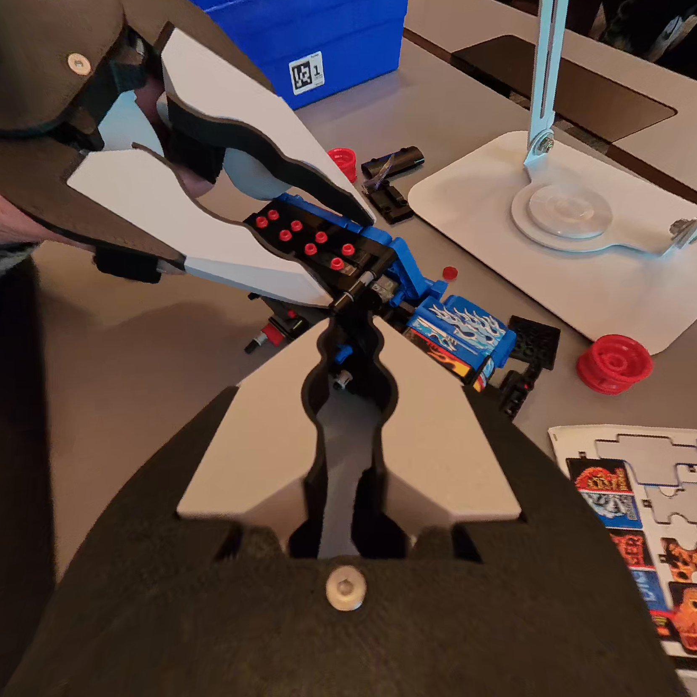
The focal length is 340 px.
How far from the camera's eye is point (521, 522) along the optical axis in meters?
0.062

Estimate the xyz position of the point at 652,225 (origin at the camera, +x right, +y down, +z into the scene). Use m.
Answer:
(0.236, -0.095, 0.264)

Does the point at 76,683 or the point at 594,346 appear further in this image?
the point at 594,346

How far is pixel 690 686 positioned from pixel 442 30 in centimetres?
69.3

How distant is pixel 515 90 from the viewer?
1.297 ft

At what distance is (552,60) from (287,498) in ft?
1.097

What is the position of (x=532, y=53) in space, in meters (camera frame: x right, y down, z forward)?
(0.234, -0.373, 0.435)

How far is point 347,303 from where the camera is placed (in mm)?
147

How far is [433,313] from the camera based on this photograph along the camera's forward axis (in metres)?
0.167

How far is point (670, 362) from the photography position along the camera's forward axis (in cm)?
21.2

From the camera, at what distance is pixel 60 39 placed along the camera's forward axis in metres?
0.110

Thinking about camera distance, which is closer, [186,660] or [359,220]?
[186,660]

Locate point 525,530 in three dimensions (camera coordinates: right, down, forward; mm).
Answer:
(32, 33, 60)

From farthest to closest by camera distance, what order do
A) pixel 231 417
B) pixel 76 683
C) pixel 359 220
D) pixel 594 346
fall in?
pixel 594 346 → pixel 359 220 → pixel 231 417 → pixel 76 683

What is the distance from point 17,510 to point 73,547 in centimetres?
3.5

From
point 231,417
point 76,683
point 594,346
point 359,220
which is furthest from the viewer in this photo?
point 594,346

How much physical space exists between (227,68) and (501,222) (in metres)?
0.229

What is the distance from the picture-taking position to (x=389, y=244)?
0.159m

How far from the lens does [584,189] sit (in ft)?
0.924

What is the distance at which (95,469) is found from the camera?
20.6 centimetres

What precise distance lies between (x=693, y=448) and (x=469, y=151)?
30.5 cm

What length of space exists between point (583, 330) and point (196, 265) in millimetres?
235

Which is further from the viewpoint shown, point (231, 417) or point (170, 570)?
point (231, 417)
